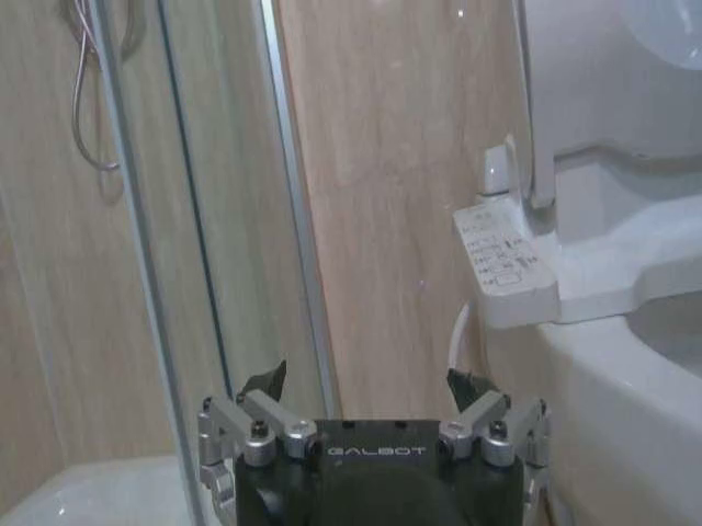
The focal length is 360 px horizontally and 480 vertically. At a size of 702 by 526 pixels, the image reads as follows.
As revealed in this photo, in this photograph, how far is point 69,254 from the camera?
965mm

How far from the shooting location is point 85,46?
86.2 centimetres

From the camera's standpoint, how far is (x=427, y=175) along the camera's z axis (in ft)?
2.443

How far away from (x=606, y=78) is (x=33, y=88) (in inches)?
49.88

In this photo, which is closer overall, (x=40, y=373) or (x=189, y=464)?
(x=189, y=464)

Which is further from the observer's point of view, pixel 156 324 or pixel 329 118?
pixel 329 118

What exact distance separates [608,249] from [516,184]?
13.8 centimetres

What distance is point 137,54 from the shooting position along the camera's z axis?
87.9 cm

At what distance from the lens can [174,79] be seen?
17.67 inches

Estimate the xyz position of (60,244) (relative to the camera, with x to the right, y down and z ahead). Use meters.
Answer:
(-0.795, -0.045, 0.968)

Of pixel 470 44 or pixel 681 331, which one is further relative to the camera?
pixel 470 44

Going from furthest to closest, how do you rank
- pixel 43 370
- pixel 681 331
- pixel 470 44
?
pixel 43 370 → pixel 470 44 → pixel 681 331

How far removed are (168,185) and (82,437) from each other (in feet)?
1.988

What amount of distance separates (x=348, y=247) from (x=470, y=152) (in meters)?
0.294

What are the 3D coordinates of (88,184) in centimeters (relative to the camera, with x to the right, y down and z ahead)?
(-69.5, -16.3, 93.4)

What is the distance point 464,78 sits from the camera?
2.388 feet

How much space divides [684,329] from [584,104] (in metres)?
0.202

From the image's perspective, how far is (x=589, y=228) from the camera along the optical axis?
42.7cm

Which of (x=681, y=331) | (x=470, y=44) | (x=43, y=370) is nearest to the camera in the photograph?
(x=681, y=331)

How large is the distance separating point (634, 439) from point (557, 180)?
22.9 centimetres

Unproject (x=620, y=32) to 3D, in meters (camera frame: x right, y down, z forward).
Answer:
(0.283, -0.186, 0.372)

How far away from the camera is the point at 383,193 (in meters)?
0.764

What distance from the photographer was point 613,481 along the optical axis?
314 mm
